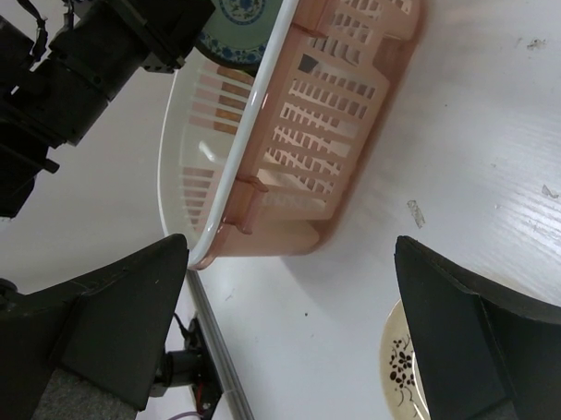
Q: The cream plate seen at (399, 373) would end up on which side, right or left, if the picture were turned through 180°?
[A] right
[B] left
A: B
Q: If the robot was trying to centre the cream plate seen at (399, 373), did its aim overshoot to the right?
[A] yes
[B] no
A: B
